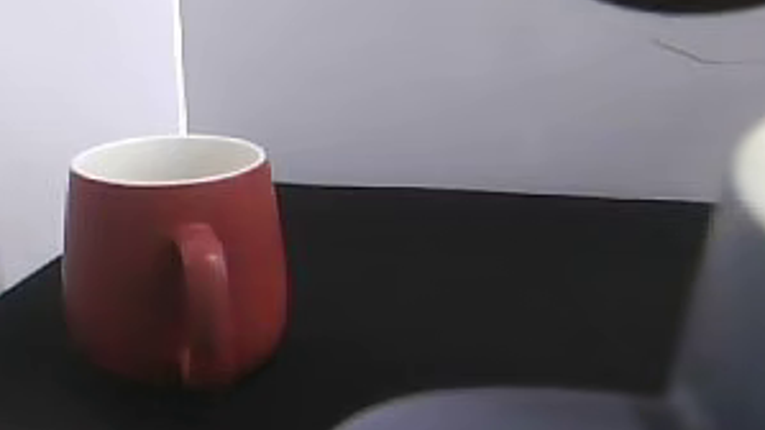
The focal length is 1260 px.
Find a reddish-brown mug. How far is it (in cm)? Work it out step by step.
Pixel: (175, 259)
Opposite edges: (65, 262), (285, 262)
Size in pixels = 285 - 65 = 220 px
Real size ≈ 8.6 cm
Depth = focal length × real size / size in pixels = 1260 × 8.6 / 220 = 49.3 cm
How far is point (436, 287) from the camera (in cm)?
57.8
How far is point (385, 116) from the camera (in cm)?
72.9
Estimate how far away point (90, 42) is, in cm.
66.2
